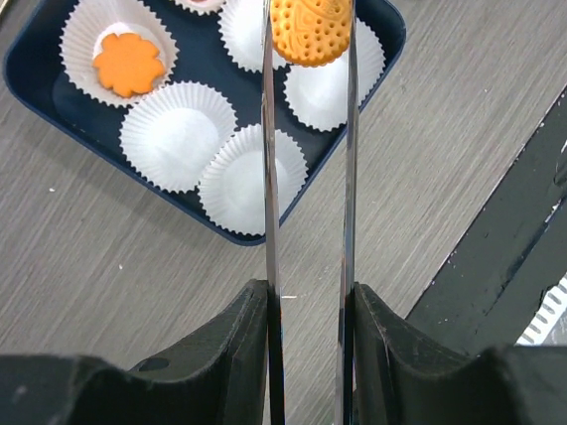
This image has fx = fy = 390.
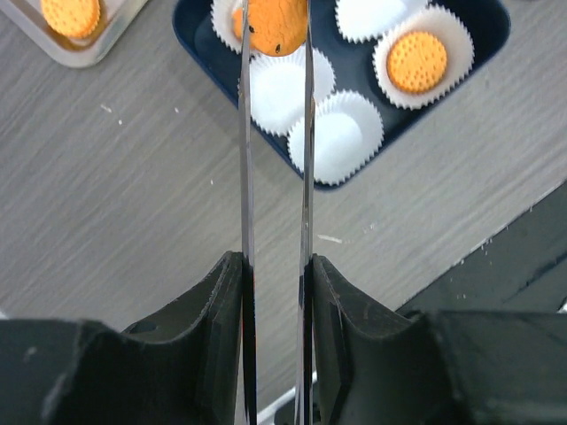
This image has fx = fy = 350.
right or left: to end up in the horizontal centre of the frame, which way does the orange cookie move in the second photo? Left
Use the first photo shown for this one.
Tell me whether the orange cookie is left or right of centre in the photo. Left
